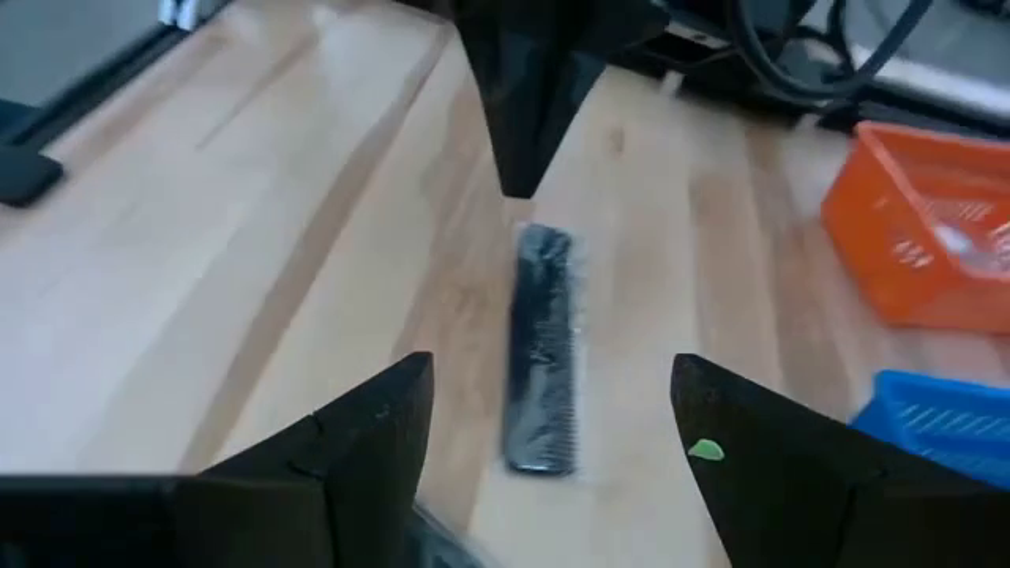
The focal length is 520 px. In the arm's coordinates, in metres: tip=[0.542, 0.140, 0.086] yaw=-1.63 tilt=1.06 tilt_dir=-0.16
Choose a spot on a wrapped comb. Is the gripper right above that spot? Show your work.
Wrapped comb: pixel (538, 351)
Going straight down, the gripper lands at: (485, 507)
Error right in the picture ≈ 0.021 m
Error up in the picture ≈ 0.066 m
Picture right, in the arm's axes = (cos(yaw), sin(yaw)) = (cos(-1.63), sin(-1.63)) = (-0.059, -0.998)
Picture up, in the arm's axes = (-sin(yaw), cos(yaw)) = (0.998, -0.059)
Move = error right · picture right + error up · picture up = 0.021 · (-0.059, -0.998) + 0.066 · (0.998, -0.059) = (0.065, -0.025) m
New position = tip + move = (0.542, 0.140) + (0.065, -0.025) = (0.607, 0.115) m
Distance to move = √(0.065² + (-0.025)²) = 0.070 m
Lined up (within 0.02 m)? 0.070 ≥ 0.02, so no
